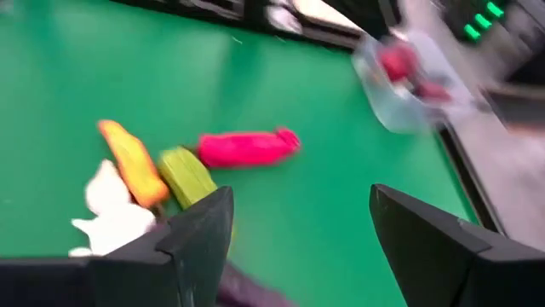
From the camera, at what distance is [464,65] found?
2896mm

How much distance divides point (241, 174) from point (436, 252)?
289 mm

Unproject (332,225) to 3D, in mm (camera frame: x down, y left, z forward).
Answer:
(89, -76, 347)

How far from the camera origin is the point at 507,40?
2.984 metres

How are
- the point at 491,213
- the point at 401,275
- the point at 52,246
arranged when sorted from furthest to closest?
1. the point at 491,213
2. the point at 52,246
3. the point at 401,275

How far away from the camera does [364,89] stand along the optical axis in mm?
515

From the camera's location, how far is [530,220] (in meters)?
2.012

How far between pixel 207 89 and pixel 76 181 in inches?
7.87

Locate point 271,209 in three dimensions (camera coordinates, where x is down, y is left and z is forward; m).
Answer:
(0.066, 0.001, 0.335)

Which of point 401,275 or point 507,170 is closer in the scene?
point 401,275

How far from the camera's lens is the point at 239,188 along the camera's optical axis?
1.106ft

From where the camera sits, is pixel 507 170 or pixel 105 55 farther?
pixel 507 170

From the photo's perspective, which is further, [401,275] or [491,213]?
[491,213]

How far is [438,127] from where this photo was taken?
52.8 cm

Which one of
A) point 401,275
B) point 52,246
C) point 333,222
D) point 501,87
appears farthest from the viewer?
point 501,87

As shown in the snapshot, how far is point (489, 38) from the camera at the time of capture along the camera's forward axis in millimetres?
3131

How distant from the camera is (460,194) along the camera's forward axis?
448 millimetres

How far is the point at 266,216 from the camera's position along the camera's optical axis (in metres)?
0.329

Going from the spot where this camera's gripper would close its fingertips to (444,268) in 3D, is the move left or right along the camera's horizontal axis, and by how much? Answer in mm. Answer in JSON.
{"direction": "right", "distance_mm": 31}

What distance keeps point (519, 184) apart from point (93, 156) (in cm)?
286.0

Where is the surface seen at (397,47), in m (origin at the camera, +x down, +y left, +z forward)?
(-0.196, -0.229, 0.504)

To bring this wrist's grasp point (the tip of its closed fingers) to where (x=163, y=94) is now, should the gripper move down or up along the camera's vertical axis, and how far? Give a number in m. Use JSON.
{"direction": "up", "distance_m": 0.100}

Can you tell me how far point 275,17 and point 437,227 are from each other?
521 millimetres

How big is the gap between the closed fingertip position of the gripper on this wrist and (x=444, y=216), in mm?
50

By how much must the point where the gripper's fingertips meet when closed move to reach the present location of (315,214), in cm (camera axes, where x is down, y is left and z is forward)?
(5.7, -4.4, 24.0)

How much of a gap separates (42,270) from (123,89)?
1.233 ft

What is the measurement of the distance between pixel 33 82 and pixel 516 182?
2.893 metres
